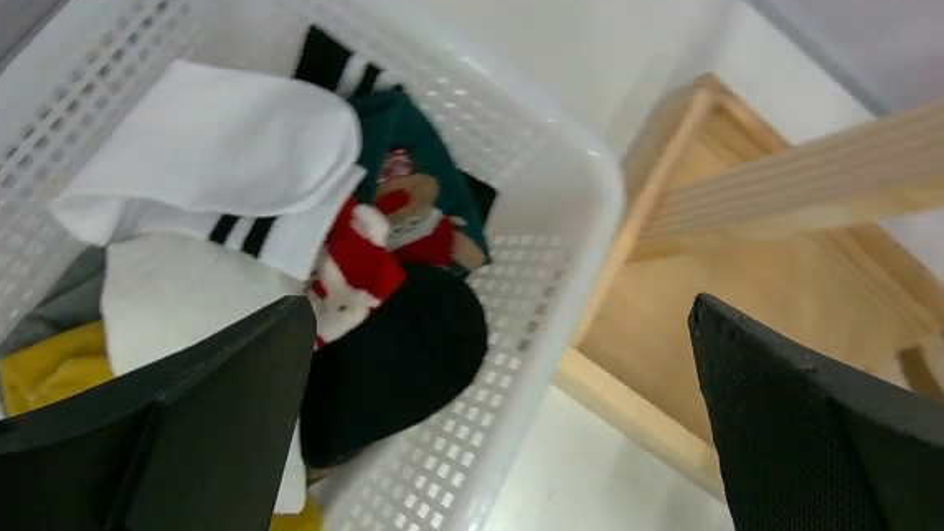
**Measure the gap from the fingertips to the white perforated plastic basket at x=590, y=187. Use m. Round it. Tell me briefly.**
My estimate: 0.21 m.

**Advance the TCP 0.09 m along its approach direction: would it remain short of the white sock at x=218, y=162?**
Yes

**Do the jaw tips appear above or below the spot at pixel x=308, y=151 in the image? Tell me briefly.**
The jaw tips appear below the spot at pixel x=308, y=151 in the image.

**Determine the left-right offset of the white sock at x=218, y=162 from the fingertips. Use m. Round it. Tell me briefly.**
About 0.14 m left.

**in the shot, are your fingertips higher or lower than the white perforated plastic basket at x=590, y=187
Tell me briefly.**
In the shot, the fingertips appear lower than the white perforated plastic basket at x=590, y=187.

